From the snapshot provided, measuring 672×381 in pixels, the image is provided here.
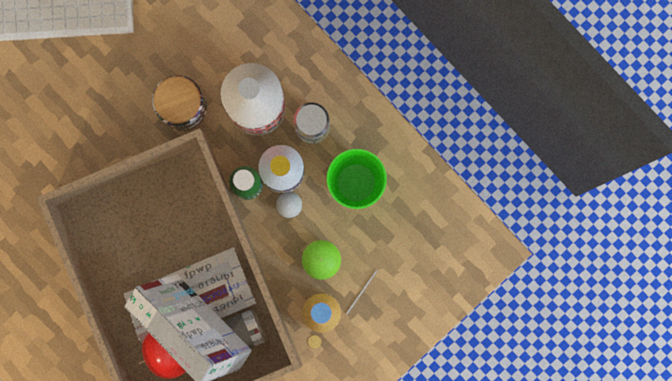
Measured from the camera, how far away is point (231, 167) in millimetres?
3517

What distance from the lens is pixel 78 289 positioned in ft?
10.952

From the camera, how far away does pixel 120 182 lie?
351.3 centimetres

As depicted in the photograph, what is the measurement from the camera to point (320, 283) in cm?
350.7

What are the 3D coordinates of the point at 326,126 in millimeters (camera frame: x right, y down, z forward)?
(-15, -95, 3386)

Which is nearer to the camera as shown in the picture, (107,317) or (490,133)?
(107,317)

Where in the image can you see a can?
[311,122]

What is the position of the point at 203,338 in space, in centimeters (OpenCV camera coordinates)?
(-19.3, 21.5, 332.2)

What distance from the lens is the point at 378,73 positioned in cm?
431.9

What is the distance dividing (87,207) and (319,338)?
409mm

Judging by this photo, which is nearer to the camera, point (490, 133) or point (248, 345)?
point (248, 345)

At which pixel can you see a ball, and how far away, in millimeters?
(288, 205), 3473 millimeters

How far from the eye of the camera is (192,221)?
11.515 ft

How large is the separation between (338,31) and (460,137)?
0.305m

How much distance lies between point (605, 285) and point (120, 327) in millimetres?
1156

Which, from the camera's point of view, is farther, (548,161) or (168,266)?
(548,161)

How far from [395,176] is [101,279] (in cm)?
47.8

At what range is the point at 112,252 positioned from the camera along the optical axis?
3.508 meters

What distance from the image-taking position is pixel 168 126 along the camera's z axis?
11.514 feet
